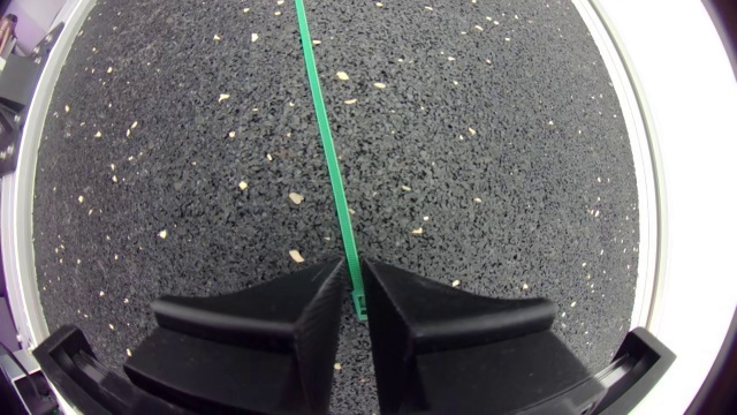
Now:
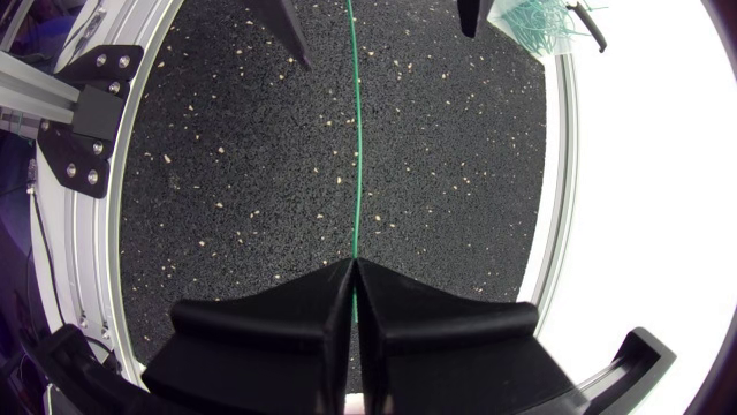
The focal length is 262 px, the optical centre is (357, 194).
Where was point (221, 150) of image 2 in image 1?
[110, 70]
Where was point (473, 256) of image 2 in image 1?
[566, 145]
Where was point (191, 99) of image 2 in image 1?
[96, 42]
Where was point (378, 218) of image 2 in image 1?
[343, 76]
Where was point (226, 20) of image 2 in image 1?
out of view
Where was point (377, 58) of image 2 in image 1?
out of view
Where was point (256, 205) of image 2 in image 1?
[134, 116]
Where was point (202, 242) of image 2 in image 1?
[81, 197]
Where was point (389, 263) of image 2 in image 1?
[401, 167]
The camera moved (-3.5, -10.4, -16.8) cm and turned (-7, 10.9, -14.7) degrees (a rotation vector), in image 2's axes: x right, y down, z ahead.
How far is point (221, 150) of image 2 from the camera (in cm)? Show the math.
In image 1: (110, 70)
Lens distortion: too large to triangulate
Estimated depth: about 22.8 cm
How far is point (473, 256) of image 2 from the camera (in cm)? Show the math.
In image 1: (566, 145)
Lens distortion: too large to triangulate
Estimated depth: about 33.3 cm
